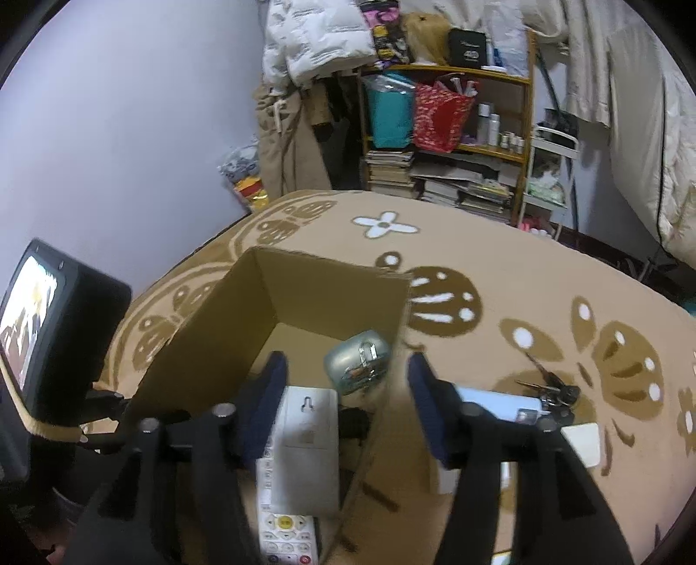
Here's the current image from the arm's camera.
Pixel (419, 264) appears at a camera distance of 36.1 centimeters.
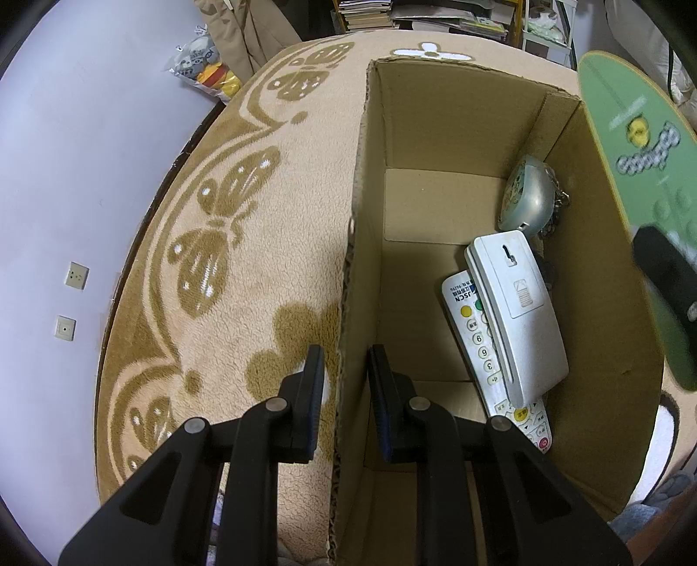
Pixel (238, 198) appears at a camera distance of 26.4 centimeters.
